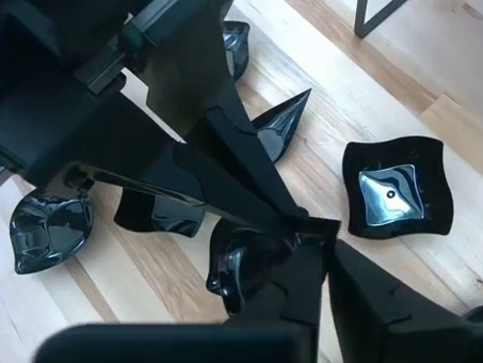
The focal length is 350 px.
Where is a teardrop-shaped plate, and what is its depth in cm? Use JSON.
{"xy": [50, 224], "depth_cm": 34.4}
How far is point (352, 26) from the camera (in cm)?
37.3
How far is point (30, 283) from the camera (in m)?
0.355
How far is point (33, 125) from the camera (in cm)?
8.1
